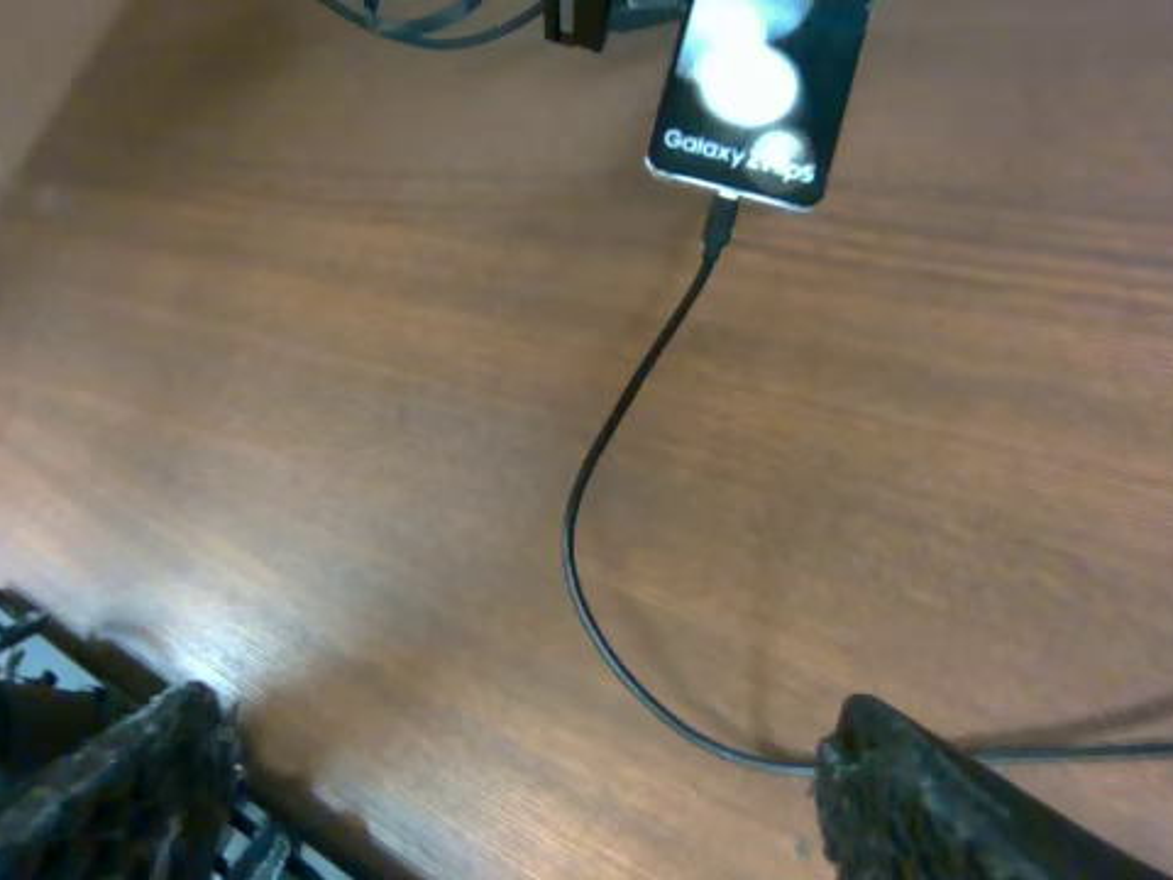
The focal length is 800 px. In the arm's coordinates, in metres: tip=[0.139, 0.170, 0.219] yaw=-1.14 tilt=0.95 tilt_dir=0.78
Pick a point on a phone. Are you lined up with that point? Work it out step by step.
Phone: pixel (761, 77)
Going straight down, the gripper lands at: (816, 787)
Offset right in the image ≈ 0.027 m (as if seen from straight overhead; perspective puts the point's pixel left of the landing spot)
Offset up in the image ≈ 0.246 m
Image right, in the arm's axes = (cos(yaw), sin(yaw)) = (cos(-1.14), sin(-1.14)) = (0.418, -0.909)
Image up, in the arm's axes = (-sin(yaw), cos(yaw)) = (0.909, 0.418)
Move = offset right · image right + offset up · image up = 0.027 · (0.418, -0.909) + 0.246 · (0.909, 0.418) = (0.235, 0.078) m
Target = tip + move = (0.139, 0.170) + (0.235, 0.078) = (0.374, 0.248) m
Distance to move = √(0.235² + 0.078²) = 0.248 m
Lined up (within 0.02 m)? 0.248 ≥ 0.02, so no
